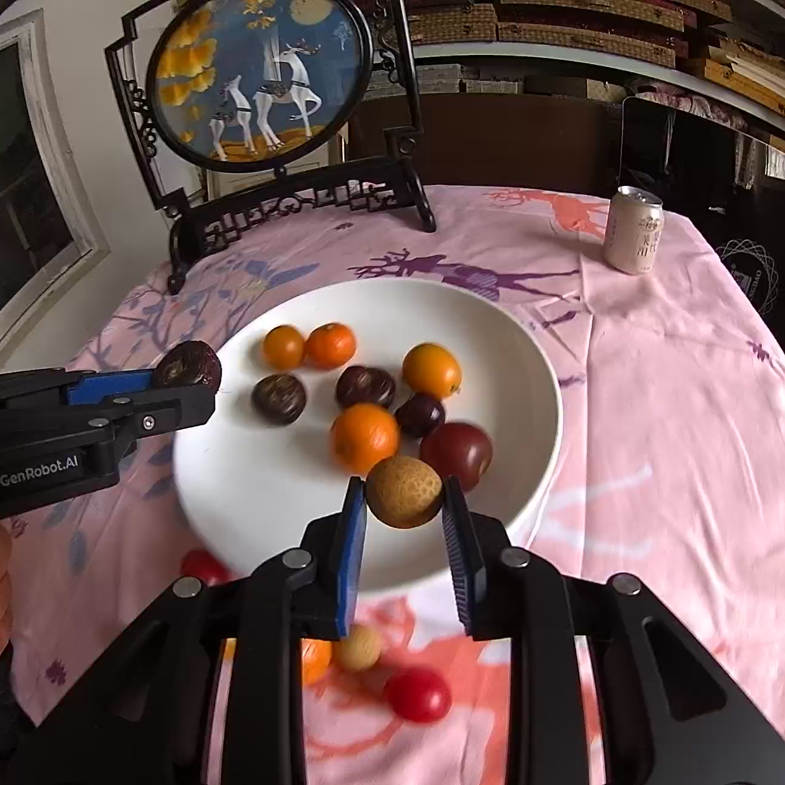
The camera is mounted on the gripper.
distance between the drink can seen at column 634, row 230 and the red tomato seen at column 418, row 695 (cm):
42.4
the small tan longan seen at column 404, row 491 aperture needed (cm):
2.3
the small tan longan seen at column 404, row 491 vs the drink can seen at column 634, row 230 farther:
drink can
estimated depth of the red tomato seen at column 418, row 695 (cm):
12.2
